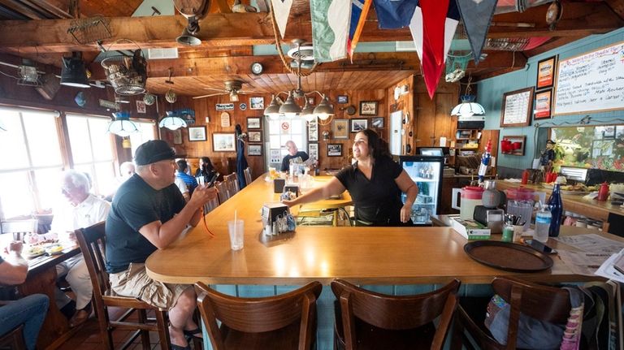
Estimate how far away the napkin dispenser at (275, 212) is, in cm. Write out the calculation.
Opposite edges: (261, 212), (289, 212)
Real span: about 16.2 cm
Apparent span = 289 - 261 = 28 px
Focal length: about 270 px
Distance = focal length * real span / apparent span = 270 * 16.2 / 28 = 156.2 cm
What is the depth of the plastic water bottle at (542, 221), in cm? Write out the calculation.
Opposite edges: (545, 204), (539, 241)
Real span: about 19.7 cm
Apparent span = sqrt((545 - 539)^2 + (241 - 204)^2) = 37 px
Distance = focal length * real span / apparent span = 270 * 19.7 / 37 = 143.8 cm
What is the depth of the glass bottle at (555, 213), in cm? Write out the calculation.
Opposite edges: (554, 183), (557, 237)
Real span: about 29.7 cm
Apparent span = sqrt((557 - 554)^2 + (237 - 183)^2) = 54 px
Distance = focal length * real span / apparent span = 270 * 29.7 / 54 = 148.5 cm
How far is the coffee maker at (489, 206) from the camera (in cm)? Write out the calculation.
Opposite edges: (495, 180), (486, 227)
Real span: about 26.8 cm
Apparent span = sqrt((495 - 486)^2 + (227 - 180)^2) = 48 px
Distance = focal length * real span / apparent span = 270 * 26.8 / 48 = 150.8 cm
